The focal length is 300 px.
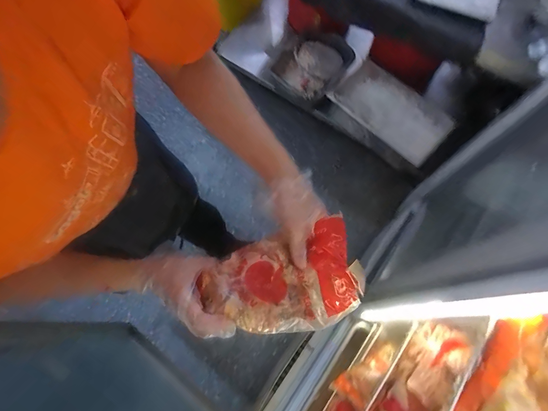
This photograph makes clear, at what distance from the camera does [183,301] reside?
1.374 ft

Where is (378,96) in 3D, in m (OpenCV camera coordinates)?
(0.530, -0.553, 1.580)

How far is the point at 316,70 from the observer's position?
58.65 inches

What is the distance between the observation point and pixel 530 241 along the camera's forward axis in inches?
41.11

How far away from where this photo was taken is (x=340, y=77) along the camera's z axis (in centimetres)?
147.2

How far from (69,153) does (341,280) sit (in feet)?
1.176

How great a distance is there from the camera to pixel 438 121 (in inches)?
56.64

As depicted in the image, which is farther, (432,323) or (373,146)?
(373,146)

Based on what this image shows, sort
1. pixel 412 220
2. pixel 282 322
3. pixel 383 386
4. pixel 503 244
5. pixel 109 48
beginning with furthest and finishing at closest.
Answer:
1. pixel 412 220
2. pixel 503 244
3. pixel 383 386
4. pixel 282 322
5. pixel 109 48

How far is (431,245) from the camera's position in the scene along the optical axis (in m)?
1.265

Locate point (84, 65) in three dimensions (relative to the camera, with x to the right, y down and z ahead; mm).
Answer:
(-162, -119, 259)

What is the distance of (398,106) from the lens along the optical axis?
1533mm

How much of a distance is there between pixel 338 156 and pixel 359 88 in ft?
1.229

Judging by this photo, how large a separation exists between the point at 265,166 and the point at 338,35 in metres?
1.389

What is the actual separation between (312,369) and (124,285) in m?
0.820

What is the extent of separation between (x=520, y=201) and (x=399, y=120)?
0.656 meters

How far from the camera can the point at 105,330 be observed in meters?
0.961

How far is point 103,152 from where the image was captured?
1.079 ft

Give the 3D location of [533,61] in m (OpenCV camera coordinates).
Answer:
(0.729, -0.402, 0.890)

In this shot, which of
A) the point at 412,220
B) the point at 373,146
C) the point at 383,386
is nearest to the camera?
the point at 383,386

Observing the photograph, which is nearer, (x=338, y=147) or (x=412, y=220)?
(x=412, y=220)

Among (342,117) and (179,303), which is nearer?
(179,303)

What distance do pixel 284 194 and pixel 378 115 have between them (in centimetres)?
134.5
